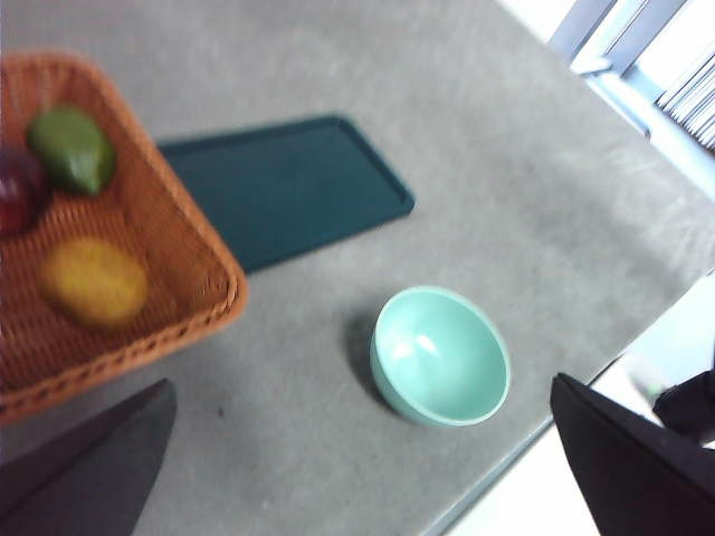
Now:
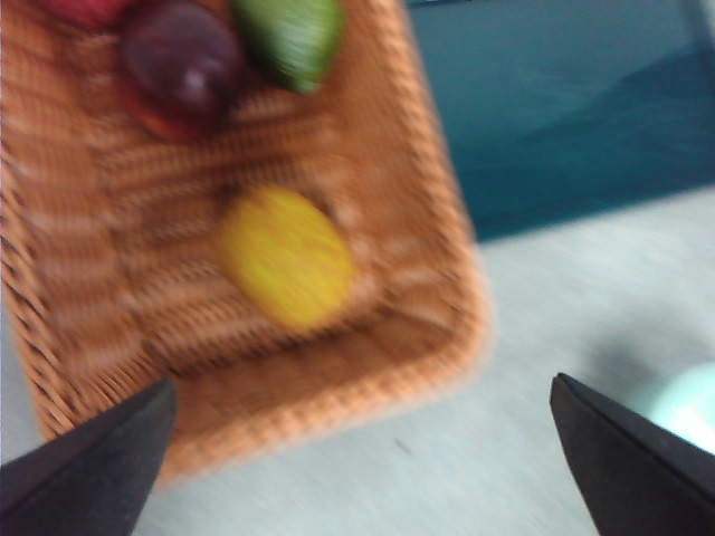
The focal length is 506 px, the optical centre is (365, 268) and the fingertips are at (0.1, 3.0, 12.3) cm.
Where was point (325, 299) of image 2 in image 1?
[129, 297]
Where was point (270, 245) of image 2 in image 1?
[81, 264]
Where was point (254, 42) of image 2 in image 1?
[53, 168]
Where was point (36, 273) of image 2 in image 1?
out of view
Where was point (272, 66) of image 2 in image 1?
[67, 180]
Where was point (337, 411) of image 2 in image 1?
[148, 353]
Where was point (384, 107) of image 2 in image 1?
[150, 188]
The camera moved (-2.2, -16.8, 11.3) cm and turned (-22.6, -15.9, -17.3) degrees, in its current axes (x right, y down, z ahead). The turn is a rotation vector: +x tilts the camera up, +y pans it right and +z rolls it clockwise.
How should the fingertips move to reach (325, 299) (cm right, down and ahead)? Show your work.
Match in image 1: (129, 297)
Lens distortion: small
Without the rotation = (129, 297) rotated by (22.6, 15.9, 17.3) degrees = (304, 46)
Parallax in y = 46 - 299 = -253 px
Pixels from centre = 46 - 268 = -222 px
Depth = (focal length * move down - pixels from centre * move ahead) / parallax = (506 * (-16.8) - (-222) * 11.3) / (-253) = (-8500.8 - (-2508.6)) / (-253) = -5992.2 / (-253) = 23.7 cm
Right of the camera = (x - centre x) * depth / focal length = (325 - 365) * 23.7 / 506 = -1.9 cm
Down from the camera = (y - centre y) * depth / focal length = (299 - 268) * 23.7 / 506 = 1.5 cm
From the fingertips = (right, down, depth) - fingertips = (-1.9, 1.5, 23.7) - (0.1, 3.0, 12.3) = (-2.0, -1.5, 11.4) cm
Is that point where the fingertips would close? no
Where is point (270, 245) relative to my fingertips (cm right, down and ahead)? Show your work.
Match in image 1: (81, 264)
Lens distortion: small
Without the rotation = (81, 264) rotated by (22.6, 15.9, 17.3) degrees = (267, -1)
Parallax in y = -1 - 245 = -246 px
Pixels from centre = -1 - 268 = -269 px
Depth = (focal length * move down - pixels from centre * move ahead) / parallax = (506 * (-16.8) - (-269) * 11.3) / (-246) = (-8500.8 - (-3039.7)) / (-246) = -5461.1 / (-246) = 22.2 cm
Right of the camera = (x - centre x) * depth / focal length = (270 - 365) * 22.2 / 506 = -4.2 cm
Down from the camera = (y - centre y) * depth / focal length = (245 - 268) * 22.2 / 506 = -1.0 cm
From the fingertips = (right, down, depth) - fingertips = (-4.2, -1.0, 22.2) - (0.1, 3.0, 12.3) = (-4.3, -4.0, 9.9) cm
Is that point where the fingertips would close? no
